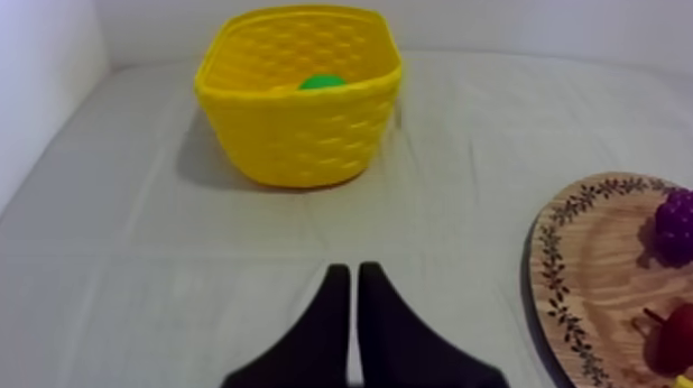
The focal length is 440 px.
Which is the closer of the two, point (187,292) or the small red fruit at (687,334)?
=> the small red fruit at (687,334)
need distance point (112,253) to the small red fruit at (687,334)
=> ~51.7 centimeters
Under 20 centimeters from the camera, point (112,253)?
=> no
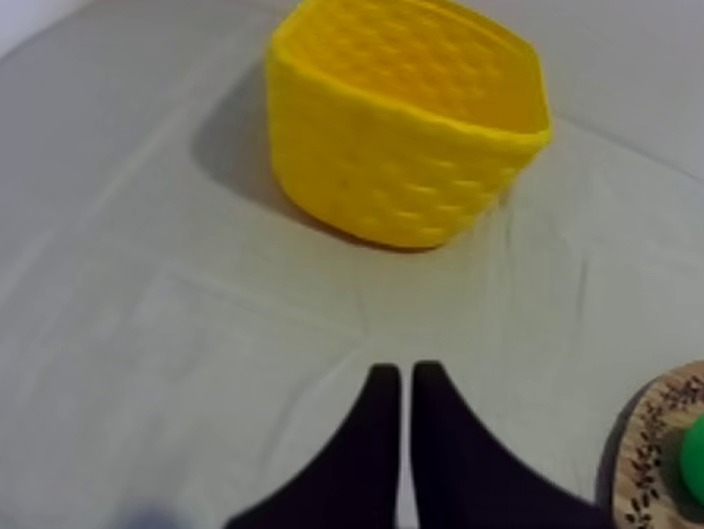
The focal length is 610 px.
Which is the closer of the two, point (39,25) or the yellow basket at (389,181)?
=> the yellow basket at (389,181)
need distance point (8,35) to the yellow basket at (389,181)
=> ~41.7 centimeters
Under 50 centimeters from the camera, point (107,492)?
=> yes
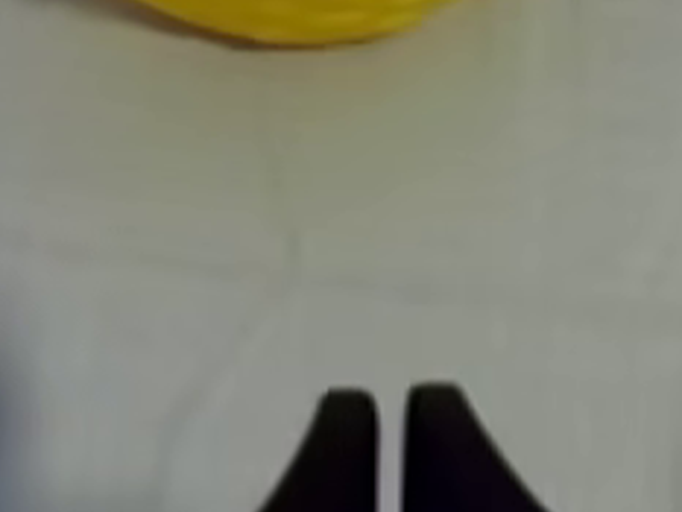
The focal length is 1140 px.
need distance point (89,370) to point (188,282)
=> ~4.6 centimeters
Under 21 centimeters from the camera, point (48,156)?
=> no
